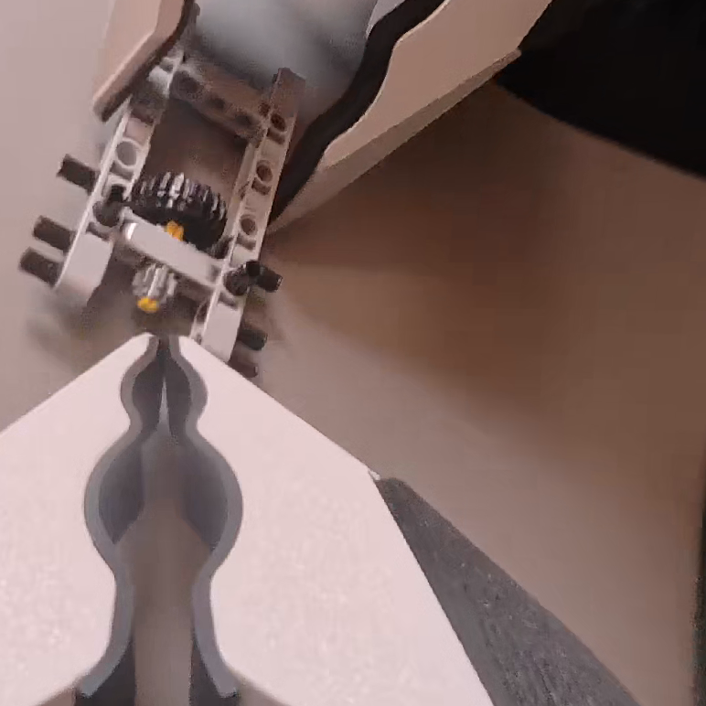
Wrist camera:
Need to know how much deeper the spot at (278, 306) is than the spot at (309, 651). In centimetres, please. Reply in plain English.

Something like 11.5 cm.

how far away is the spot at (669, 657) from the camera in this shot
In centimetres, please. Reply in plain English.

23.4 cm from the camera.

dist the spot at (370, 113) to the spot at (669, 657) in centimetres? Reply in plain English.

Close to 17.5 cm.

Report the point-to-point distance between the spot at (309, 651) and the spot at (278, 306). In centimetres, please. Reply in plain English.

Best guess: 12.3 cm.

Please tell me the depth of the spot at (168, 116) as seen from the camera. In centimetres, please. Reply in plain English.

That's 18.1 cm.

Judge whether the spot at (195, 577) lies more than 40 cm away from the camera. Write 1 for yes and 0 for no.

0

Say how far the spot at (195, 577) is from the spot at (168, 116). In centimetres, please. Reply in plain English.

Best guess: 11.1 cm.

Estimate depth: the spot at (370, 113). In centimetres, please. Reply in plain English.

16.7 cm.

